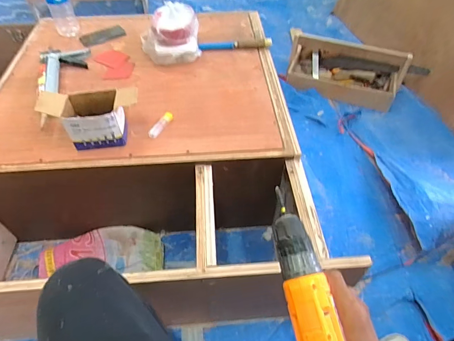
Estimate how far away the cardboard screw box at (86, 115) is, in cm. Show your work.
Edges: (34, 107), (136, 103)
Actual span ≈ 25.1 cm
Apparent span = √((136 - 34)² + (107 - 103)²) = 102 px
Focal length ≈ 320 px
Depth = focal length · actual span / apparent span = 320 · 25.1 / 102 = 78.7 cm
